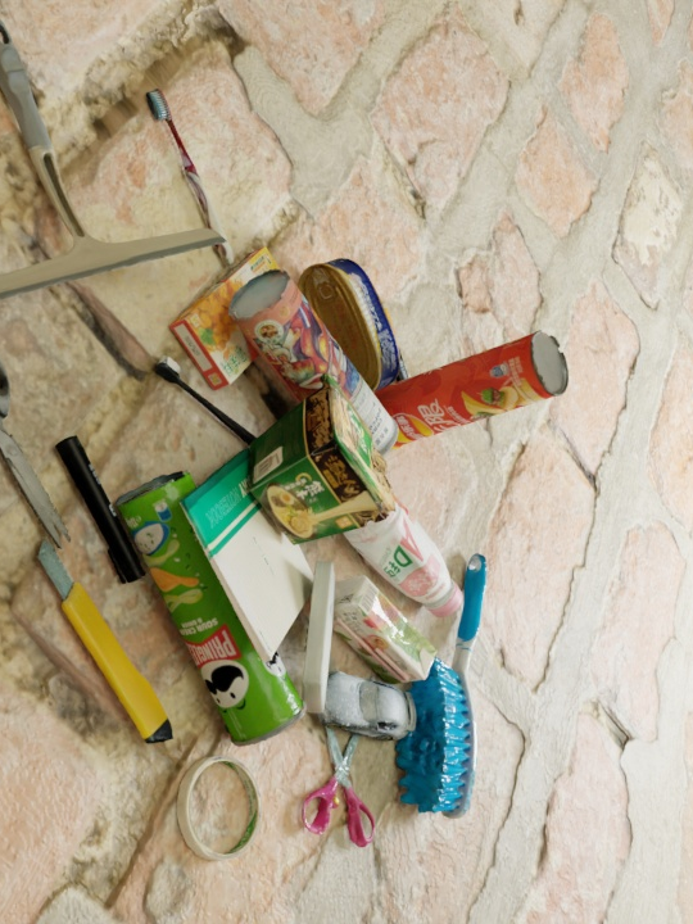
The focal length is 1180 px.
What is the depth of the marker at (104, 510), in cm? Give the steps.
Edges: (67, 437), (135, 580)
True span across the view: about 13.2 cm
Apparent span = sqrt((135 - 67)^2 + (580 - 437)^2) = 158 px
Distance = focal length * true span / apparent span = 1180 * 13.2 / 158 = 98.6 cm
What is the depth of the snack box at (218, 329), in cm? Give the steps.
Edges: (181, 349), (278, 267)
True span across the view: about 12.4 cm
Apparent span = sqrt((278 - 181)^2 + (349 - 267)^2) = 127 px
Distance = focal length * true span / apparent span = 1180 * 12.4 / 127 = 115.2 cm
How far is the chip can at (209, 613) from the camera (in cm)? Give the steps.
Edges: (148, 481), (273, 734)
True span across the view: about 24.1 cm
Apparent span = sqrt((273 - 148)^2 + (734 - 481)^2) = 282 px
Distance = focal length * true span / apparent span = 1180 * 24.1 / 282 = 100.8 cm
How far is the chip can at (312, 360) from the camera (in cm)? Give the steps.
Edges: (253, 277), (379, 454)
True span across the view: about 21.3 cm
Apparent span = sqrt((379 - 253)^2 + (454 - 277)^2) = 217 px
Distance = focal length * true span / apparent span = 1180 * 21.3 / 217 = 115.8 cm
